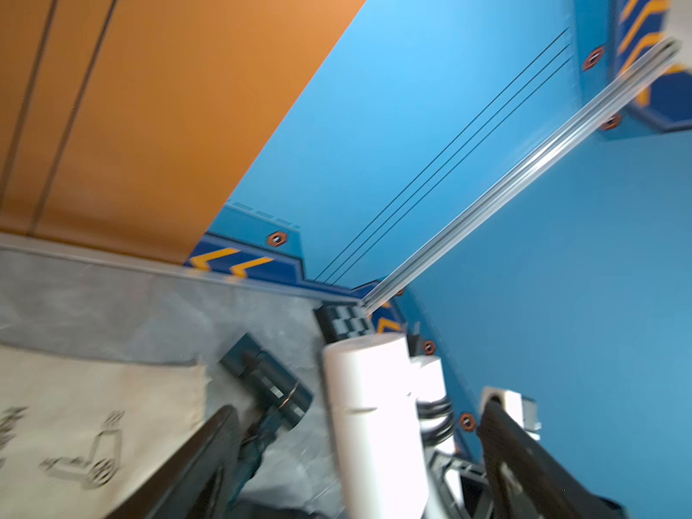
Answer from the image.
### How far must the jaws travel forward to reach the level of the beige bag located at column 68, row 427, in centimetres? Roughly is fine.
Approximately 14 centimetres

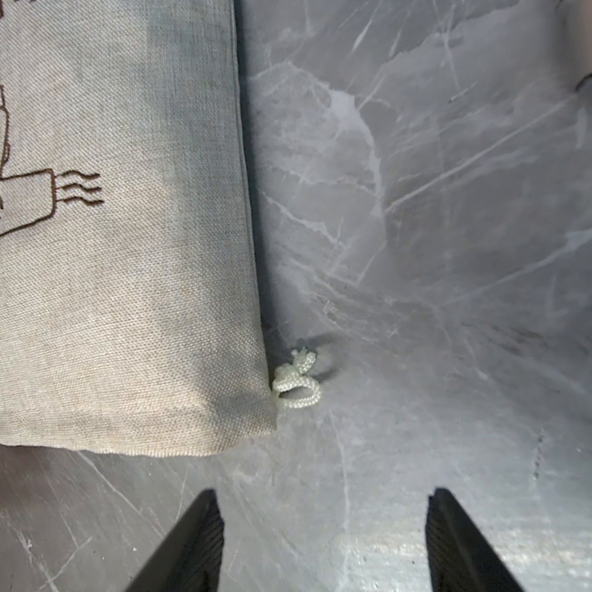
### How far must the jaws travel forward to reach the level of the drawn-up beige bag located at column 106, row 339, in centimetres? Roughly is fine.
Approximately 6 centimetres

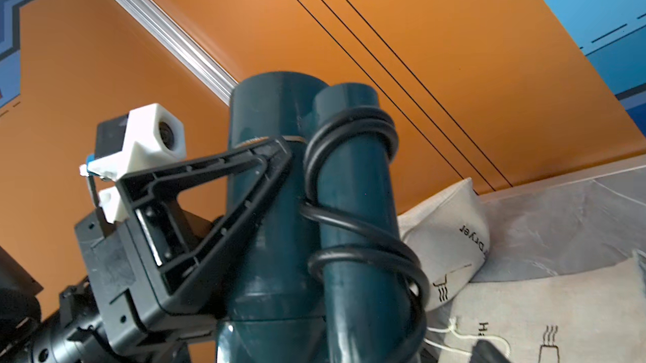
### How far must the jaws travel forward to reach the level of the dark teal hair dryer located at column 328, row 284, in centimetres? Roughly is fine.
Approximately 3 centimetres

